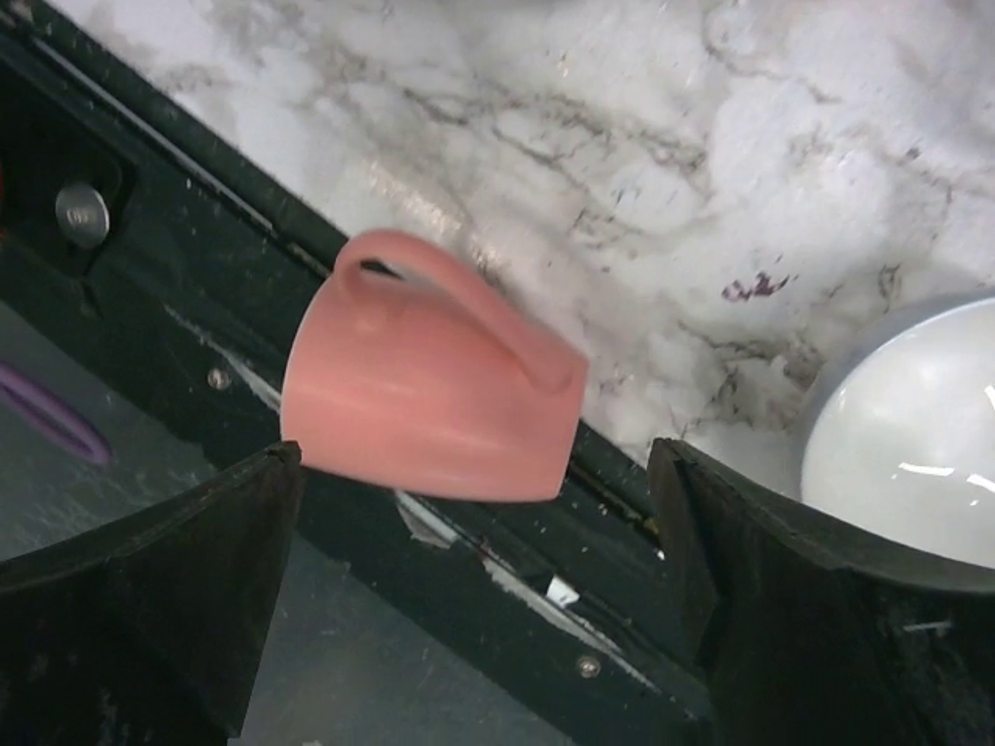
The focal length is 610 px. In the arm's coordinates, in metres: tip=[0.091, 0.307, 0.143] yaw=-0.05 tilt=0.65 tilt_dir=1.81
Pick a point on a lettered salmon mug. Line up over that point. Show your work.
Lettered salmon mug: at (423, 387)
Going straight down, the gripper lands at: (527, 384)
Gap right in the image ≈ -0.035 m
Gap up in the image ≈ 0.000 m
Image right, in the arm's axes = (cos(yaw), sin(yaw)) = (cos(-0.05), sin(-0.05)) = (0.999, -0.050)
Image up, in the arm's axes = (-sin(yaw), cos(yaw)) = (0.050, 0.999)
Move = gap right × image right + gap up × image up = -0.035 × (0.999, -0.050) + 0.000 × (0.050, 0.999) = (-0.035, 0.002) m
Target = tip + move = (0.091, 0.307) + (-0.035, 0.002) = (0.056, 0.309) m
Length of the move = √((-0.035)² + 0.002²) = 0.035 m
Lined up before the move (within 0.02 m)? 0.035 ≥ 0.02, so no
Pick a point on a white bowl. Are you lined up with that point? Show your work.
White bowl: at (896, 459)
Going straight down, the gripper lands at: (527, 384)
Gap right in the image ≈ 0.146 m
Gap up in the image ≈ -0.044 m
Image right, in the arm's axes = (cos(yaw), sin(yaw)) = (cos(-0.05), sin(-0.05)) = (0.999, -0.050)
Image up, in the arm's axes = (-sin(yaw), cos(yaw)) = (0.050, 0.999)
Move = gap right × image right + gap up × image up = 0.146 × (0.999, -0.050) + (-0.044) × (0.050, 0.999) = (0.144, -0.051) m
Target = tip + move = (0.091, 0.307) + (0.144, -0.051) = (0.235, 0.256) m
Length of the move = √(0.144² + (-0.051)²) = 0.153 m
Lined up (within 0.02 m)? 0.153 ≥ 0.02, so no
